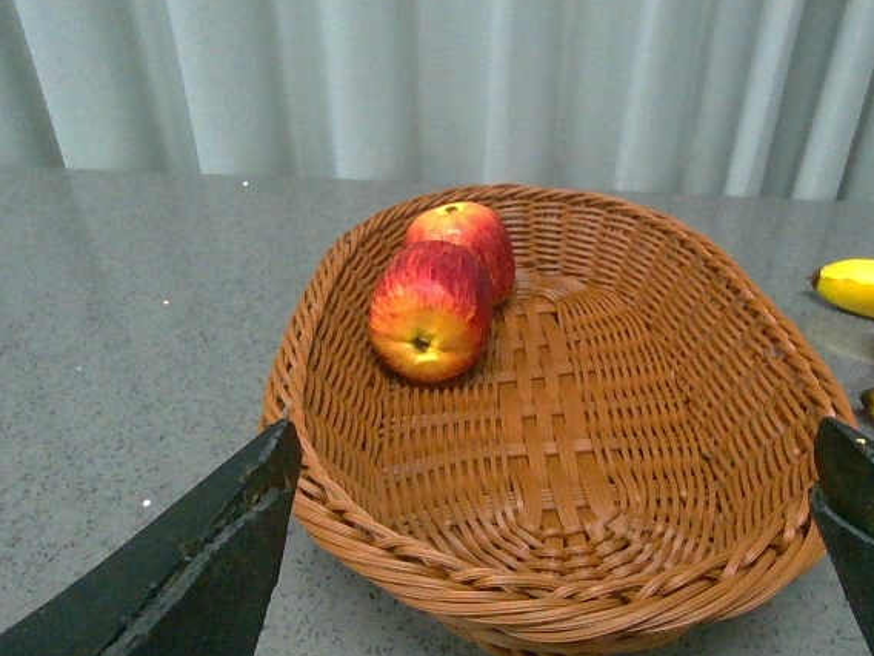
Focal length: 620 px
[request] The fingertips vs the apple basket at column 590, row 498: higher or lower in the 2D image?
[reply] Higher.
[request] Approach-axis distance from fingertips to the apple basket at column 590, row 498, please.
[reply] 0.113 metres.
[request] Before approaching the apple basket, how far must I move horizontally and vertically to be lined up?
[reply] Right by 0.035 metres, then down by 0.141 metres.
